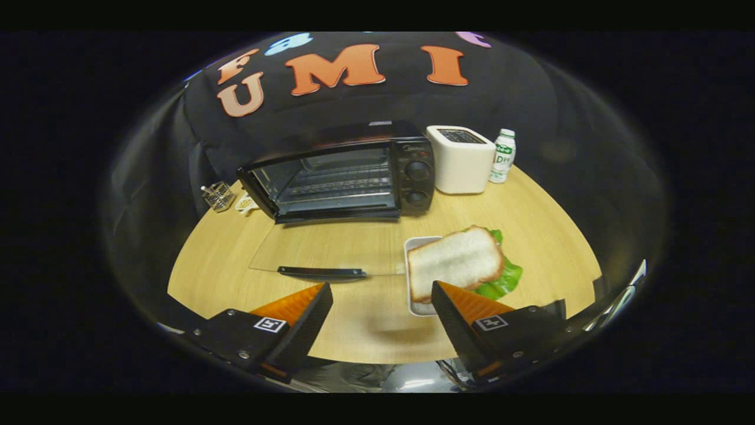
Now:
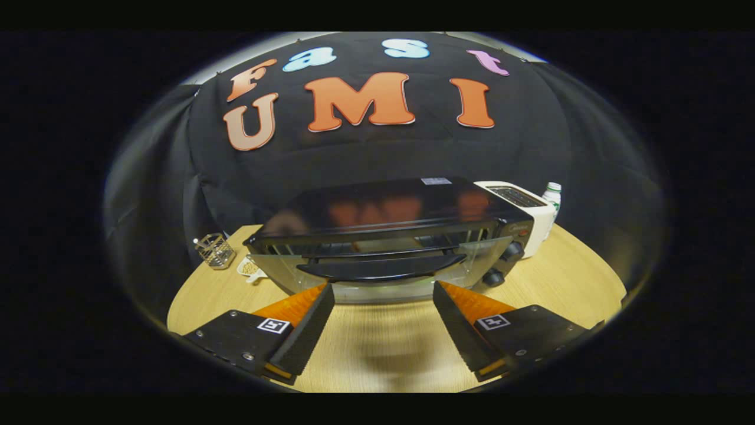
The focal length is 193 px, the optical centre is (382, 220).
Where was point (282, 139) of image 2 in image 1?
[270, 104]
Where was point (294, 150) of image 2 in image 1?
[281, 111]
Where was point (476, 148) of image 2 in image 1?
[449, 101]
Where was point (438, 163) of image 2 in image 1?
[409, 113]
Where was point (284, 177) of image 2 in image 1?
[274, 134]
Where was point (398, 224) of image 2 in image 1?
[319, 159]
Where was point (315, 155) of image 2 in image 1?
[299, 113]
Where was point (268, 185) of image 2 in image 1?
[261, 142]
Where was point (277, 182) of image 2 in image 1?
[269, 139]
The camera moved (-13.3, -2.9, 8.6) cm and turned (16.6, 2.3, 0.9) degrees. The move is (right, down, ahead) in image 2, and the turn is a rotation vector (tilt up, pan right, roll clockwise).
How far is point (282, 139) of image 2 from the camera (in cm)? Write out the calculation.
Match in image 1: (270, 104)
Lens distortion: too large to triangulate
Estimated depth ≈ 61.7 cm
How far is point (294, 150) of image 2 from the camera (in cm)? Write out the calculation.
Match in image 1: (281, 111)
Lens distortion: too large to triangulate
Estimated depth ≈ 64.2 cm
